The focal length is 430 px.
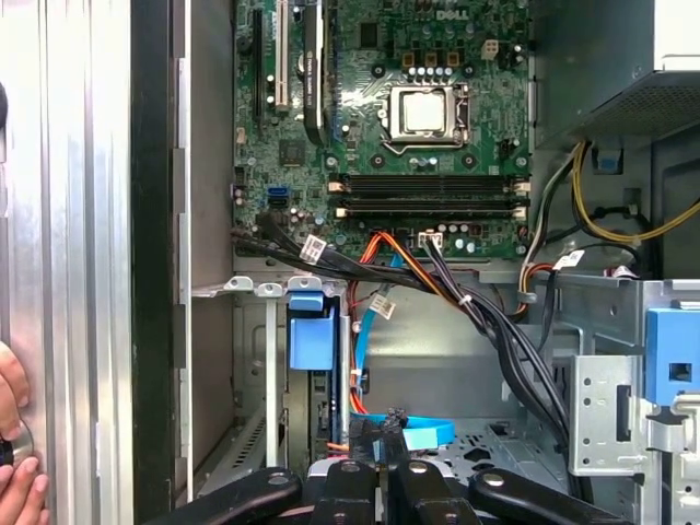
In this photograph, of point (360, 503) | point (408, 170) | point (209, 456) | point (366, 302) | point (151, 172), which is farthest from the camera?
point (408, 170)

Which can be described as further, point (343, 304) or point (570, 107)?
point (570, 107)

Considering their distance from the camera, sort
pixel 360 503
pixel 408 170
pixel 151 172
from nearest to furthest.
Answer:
1. pixel 360 503
2. pixel 151 172
3. pixel 408 170

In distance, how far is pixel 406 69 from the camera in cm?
35.9

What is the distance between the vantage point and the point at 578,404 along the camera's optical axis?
0.215 m

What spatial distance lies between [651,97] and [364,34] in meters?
0.219

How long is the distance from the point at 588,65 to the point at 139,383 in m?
0.326

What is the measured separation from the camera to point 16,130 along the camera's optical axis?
15.09 inches

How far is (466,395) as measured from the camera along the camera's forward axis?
14.95 inches

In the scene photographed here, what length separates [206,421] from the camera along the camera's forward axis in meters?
0.290

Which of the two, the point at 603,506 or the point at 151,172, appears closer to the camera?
the point at 151,172

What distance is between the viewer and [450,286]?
0.307 metres

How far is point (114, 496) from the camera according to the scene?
1.265 feet

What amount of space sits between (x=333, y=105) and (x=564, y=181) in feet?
0.664

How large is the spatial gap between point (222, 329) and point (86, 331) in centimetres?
14.1

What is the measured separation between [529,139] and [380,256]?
0.163 metres

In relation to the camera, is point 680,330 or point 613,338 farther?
point 613,338

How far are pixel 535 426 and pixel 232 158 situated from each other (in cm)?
33.4

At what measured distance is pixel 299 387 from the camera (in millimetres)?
228

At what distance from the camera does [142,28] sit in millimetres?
203

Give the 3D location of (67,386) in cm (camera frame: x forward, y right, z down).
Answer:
(38.5, -25.5, 10.7)

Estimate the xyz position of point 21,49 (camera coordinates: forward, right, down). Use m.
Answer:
(0.382, -0.293, -0.194)

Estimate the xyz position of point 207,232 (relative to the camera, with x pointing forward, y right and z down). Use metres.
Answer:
(0.297, -0.098, -0.024)
